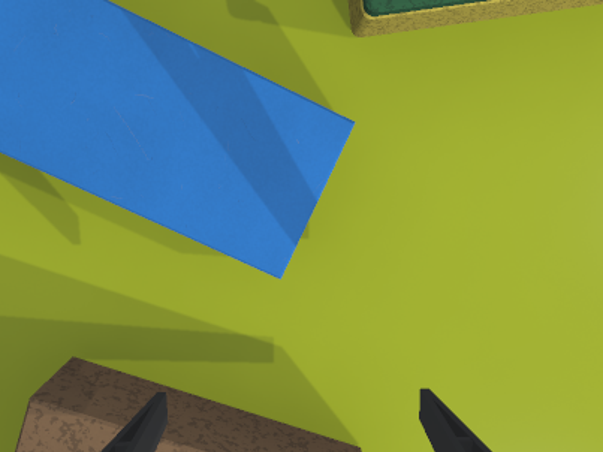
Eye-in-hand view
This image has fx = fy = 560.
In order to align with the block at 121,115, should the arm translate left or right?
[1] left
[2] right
1

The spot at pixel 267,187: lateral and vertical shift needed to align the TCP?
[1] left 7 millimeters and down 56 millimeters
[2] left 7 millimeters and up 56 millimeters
2

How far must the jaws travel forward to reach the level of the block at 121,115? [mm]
8 millimeters

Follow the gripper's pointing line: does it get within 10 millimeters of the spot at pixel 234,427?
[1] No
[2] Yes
1

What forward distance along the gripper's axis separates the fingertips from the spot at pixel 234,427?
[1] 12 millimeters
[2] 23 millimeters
2

